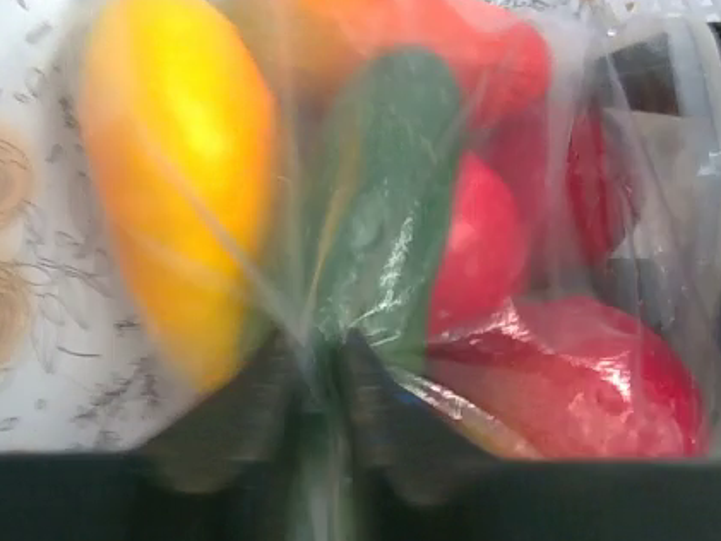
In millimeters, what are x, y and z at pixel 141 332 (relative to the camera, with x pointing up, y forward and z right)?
(-21, 224, -74)

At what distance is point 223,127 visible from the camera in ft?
0.517

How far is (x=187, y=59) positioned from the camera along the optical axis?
0.160m

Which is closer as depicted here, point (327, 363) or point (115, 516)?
point (115, 516)

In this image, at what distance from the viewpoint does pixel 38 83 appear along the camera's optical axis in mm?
200

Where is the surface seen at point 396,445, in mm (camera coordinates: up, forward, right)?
(-21, 82, 4)

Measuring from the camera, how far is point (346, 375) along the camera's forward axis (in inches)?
4.47

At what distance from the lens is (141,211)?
0.521ft

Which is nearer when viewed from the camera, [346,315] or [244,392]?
[244,392]

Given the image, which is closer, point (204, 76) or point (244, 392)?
point (244, 392)

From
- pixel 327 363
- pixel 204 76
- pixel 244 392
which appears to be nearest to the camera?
pixel 244 392

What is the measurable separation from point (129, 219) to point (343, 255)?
56 millimetres

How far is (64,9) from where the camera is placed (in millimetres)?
203

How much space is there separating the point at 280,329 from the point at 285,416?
0.118 feet

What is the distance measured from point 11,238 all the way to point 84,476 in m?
0.192

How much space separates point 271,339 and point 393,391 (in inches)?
1.38

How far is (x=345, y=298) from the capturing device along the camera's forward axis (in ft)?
0.462

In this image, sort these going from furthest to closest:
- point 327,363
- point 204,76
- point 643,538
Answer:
point 204,76 > point 327,363 > point 643,538

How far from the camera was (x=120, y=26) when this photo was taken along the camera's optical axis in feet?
0.540

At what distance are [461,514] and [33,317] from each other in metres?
0.197

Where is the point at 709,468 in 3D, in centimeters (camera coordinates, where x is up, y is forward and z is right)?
(-1.0, 3.4, 1.7)

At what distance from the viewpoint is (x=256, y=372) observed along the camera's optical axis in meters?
0.110

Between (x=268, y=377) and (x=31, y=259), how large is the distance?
13.0cm
